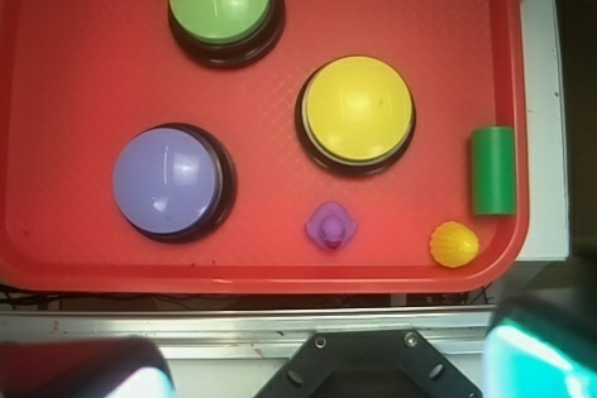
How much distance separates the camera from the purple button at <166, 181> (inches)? approximately 10.7 in
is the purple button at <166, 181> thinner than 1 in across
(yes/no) no
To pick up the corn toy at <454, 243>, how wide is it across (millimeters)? approximately 36 mm
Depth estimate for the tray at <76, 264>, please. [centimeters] approximately 30.0 cm
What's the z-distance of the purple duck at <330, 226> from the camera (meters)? approximately 0.285 m
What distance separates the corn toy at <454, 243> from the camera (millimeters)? approximately 297 mm
